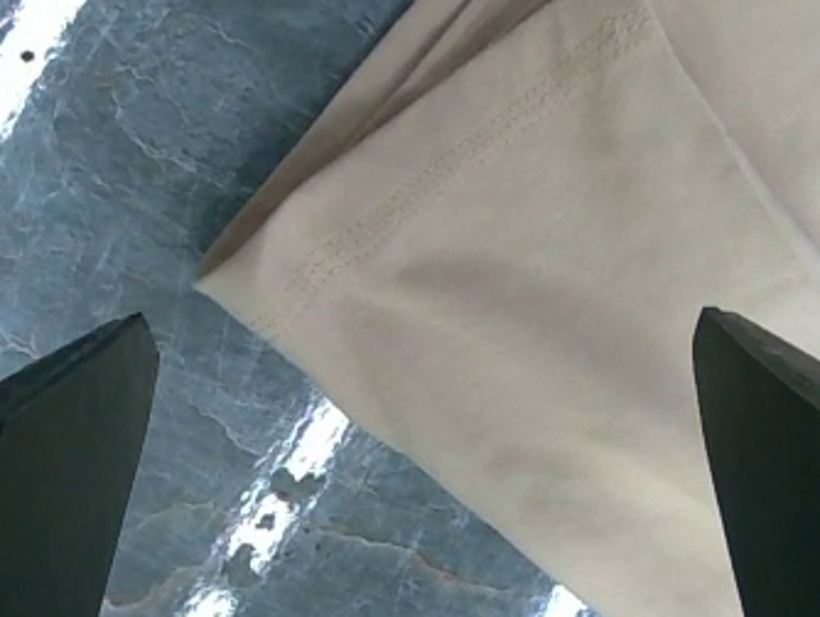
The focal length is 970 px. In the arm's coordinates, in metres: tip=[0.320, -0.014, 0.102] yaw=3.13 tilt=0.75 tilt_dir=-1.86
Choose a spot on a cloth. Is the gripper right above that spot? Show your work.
Cloth: pixel (818, 50)
Spot straight below the gripper: (331, 235)
Gap right in the image ≈ 0.131 m
Gap up in the image ≈ 0.046 m
Image right, in the arm's axes = (cos(yaw), sin(yaw)) = (cos(3.13), sin(3.13)) = (-1.000, 0.012)
Image up, in the arm's axes = (-sin(yaw), cos(yaw)) = (-0.012, -1.000)
Move = gap right · image right + gap up · image up = 0.131 · (-1.000, 0.012) + 0.046 · (-0.012, -1.000) = (-0.132, -0.044) m
New position = tip + move = (0.320, -0.014) + (-0.132, -0.044) = (0.188, -0.058) m
Distance to move = √((-0.132)² + (-0.044)²) = 0.139 m
Lined up (within 0.02 m)? 0.139 ≥ 0.02, so no
